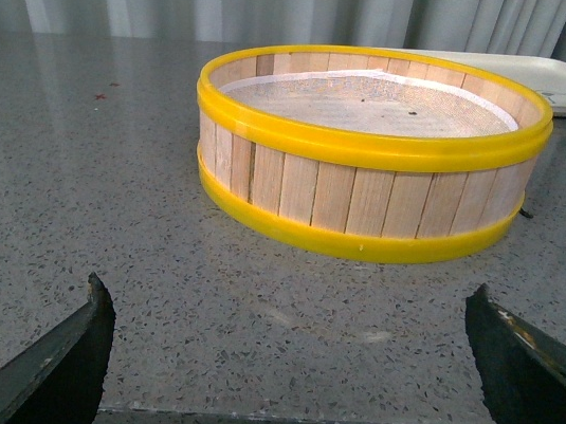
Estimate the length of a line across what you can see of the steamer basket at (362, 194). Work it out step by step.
Physical span ≈ 18.6 cm
Edges: (200, 134), (530, 173)
Span in pixels = √((530 - 200)² + (173 - 134)²) = 332 px
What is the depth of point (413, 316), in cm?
19.0
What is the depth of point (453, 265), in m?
0.22
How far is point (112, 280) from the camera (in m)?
0.20
